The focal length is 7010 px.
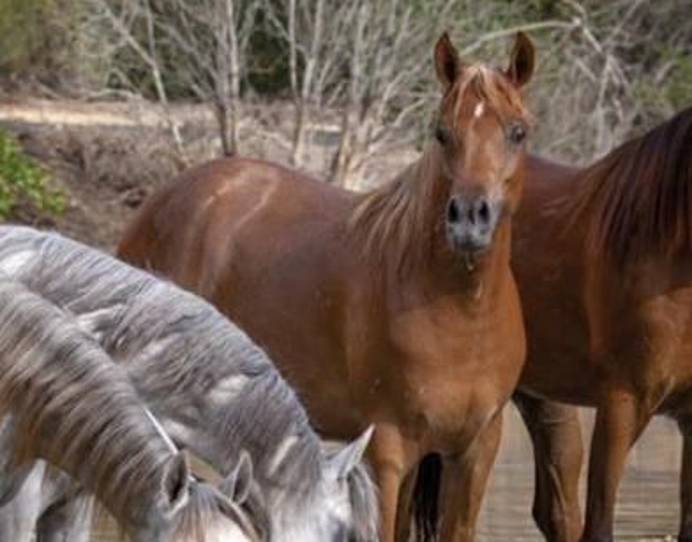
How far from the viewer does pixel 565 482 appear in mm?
25229

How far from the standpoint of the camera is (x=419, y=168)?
22188mm

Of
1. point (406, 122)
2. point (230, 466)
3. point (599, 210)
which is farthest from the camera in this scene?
point (406, 122)

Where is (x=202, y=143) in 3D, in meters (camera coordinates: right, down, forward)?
(-1.05, -0.93, 51.34)

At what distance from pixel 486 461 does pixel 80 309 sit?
327cm

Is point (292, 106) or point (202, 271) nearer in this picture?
point (202, 271)

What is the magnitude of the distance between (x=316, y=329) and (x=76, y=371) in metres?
4.64

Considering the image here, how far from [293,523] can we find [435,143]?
263 cm

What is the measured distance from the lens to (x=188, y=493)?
710 inches

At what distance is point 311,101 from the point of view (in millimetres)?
49832

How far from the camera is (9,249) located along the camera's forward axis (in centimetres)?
2022

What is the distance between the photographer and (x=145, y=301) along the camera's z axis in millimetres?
19632

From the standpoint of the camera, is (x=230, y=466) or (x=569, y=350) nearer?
(x=230, y=466)

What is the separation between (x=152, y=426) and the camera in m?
18.2

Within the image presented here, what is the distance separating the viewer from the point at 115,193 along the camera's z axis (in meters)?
51.6

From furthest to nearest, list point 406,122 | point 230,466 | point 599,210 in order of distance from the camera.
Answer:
point 406,122
point 599,210
point 230,466

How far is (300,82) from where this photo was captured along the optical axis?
5199 cm

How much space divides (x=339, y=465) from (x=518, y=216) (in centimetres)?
511

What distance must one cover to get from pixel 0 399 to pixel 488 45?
33.1 meters

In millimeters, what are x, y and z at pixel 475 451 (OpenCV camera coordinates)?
(415, 577, 22453)

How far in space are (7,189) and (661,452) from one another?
6809mm

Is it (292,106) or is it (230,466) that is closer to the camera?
(230,466)

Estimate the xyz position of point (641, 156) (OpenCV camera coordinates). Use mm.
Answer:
(979, -380, 23255)
